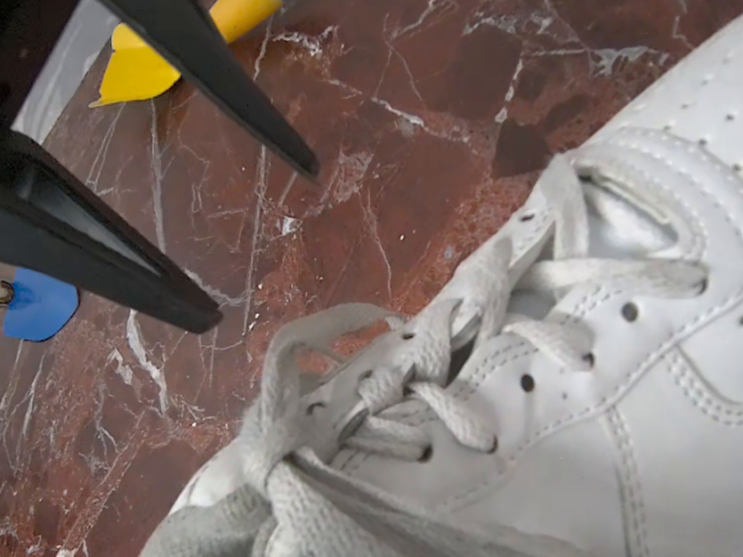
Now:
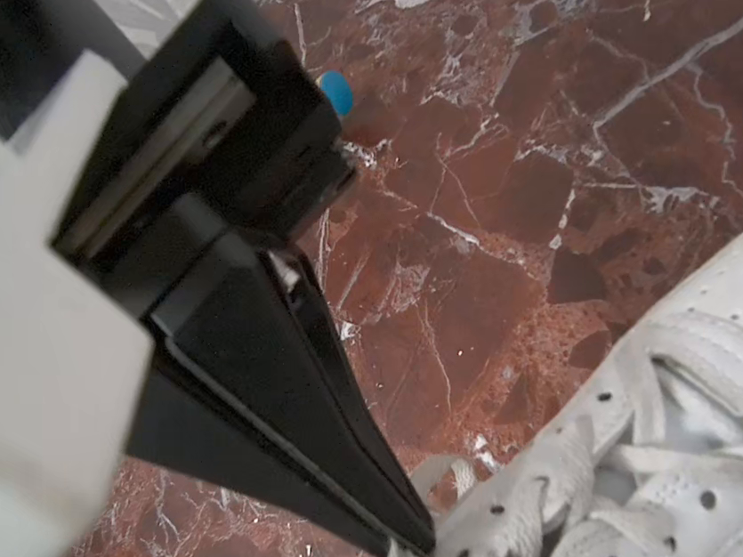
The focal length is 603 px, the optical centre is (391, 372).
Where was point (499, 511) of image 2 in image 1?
[410, 336]
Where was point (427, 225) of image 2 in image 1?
[371, 110]
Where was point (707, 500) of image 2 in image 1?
[629, 312]
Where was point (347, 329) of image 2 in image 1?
[289, 224]
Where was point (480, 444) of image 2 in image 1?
hidden
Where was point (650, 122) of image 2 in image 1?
out of view
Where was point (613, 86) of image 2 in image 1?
out of view
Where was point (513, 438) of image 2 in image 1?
hidden
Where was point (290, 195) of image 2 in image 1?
moved
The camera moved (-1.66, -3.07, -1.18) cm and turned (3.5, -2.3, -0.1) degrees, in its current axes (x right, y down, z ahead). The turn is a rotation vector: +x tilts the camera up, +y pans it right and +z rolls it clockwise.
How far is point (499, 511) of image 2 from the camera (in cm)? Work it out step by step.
In image 1: (410, 336)
Lens distortion: small, but non-square pixels can throw off triangulation
Depth ≈ 14.8 cm
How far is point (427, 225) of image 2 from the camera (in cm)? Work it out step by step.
In image 1: (371, 110)
Lens distortion: small, but non-square pixels can throw off triangulation
Depth ≈ 32.0 cm
